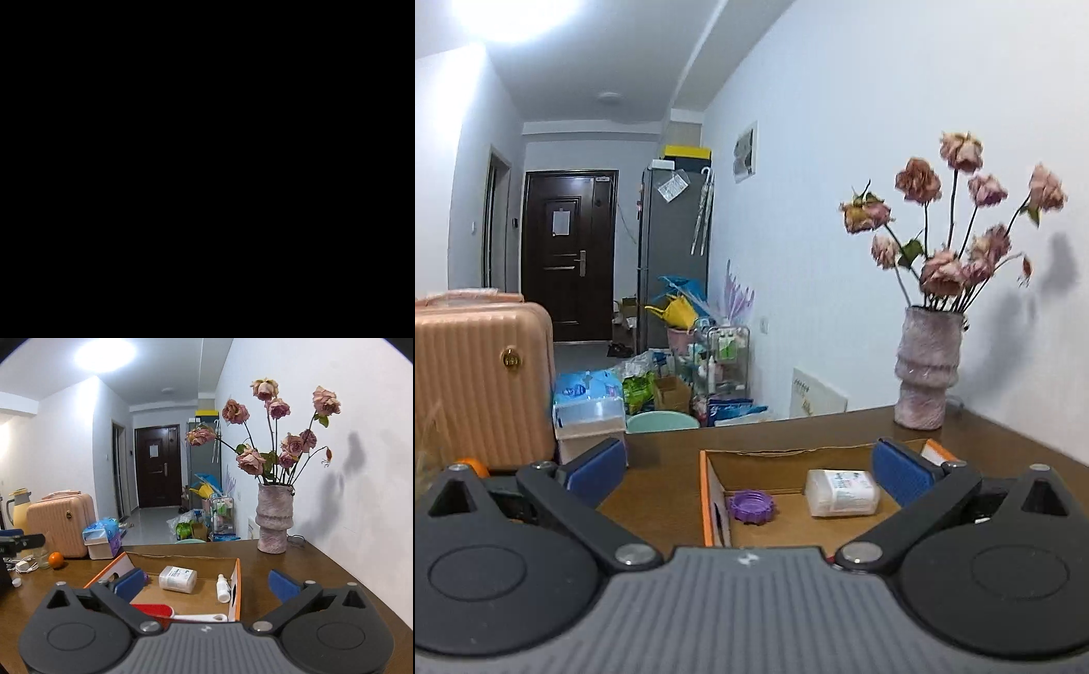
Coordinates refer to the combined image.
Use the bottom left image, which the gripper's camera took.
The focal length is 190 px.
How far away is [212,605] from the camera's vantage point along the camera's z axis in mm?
406

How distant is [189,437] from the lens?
1.531 ft

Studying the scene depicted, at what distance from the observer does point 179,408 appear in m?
4.161

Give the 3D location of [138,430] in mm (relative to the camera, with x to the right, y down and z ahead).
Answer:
(-1762, -2407, 4290)

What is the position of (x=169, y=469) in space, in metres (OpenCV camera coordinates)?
(-0.960, -1.400, 4.669)

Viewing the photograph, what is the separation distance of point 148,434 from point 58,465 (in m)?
2.631

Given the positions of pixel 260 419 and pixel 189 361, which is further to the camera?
pixel 189 361

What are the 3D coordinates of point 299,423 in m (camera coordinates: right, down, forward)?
(0.408, -0.450, 0.696)

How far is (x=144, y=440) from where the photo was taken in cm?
438.7

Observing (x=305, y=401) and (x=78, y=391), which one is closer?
(x=305, y=401)

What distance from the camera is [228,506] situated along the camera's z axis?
2135mm

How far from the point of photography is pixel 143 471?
15.081 feet

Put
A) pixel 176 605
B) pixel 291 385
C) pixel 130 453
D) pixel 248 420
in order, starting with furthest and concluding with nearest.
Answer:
1. pixel 130 453
2. pixel 248 420
3. pixel 291 385
4. pixel 176 605

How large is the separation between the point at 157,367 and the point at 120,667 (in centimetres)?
341.1

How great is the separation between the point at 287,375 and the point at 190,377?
2856 millimetres

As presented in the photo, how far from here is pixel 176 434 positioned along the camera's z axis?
4.426 meters

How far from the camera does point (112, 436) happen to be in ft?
9.971

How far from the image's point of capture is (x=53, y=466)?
2.266 m

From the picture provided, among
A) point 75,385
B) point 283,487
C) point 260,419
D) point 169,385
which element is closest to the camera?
point 283,487

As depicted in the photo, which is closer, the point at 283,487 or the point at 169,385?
the point at 283,487

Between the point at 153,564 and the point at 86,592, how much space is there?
0.460 meters

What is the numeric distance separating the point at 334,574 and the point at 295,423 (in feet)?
2.213

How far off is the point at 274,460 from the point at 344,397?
1.120ft
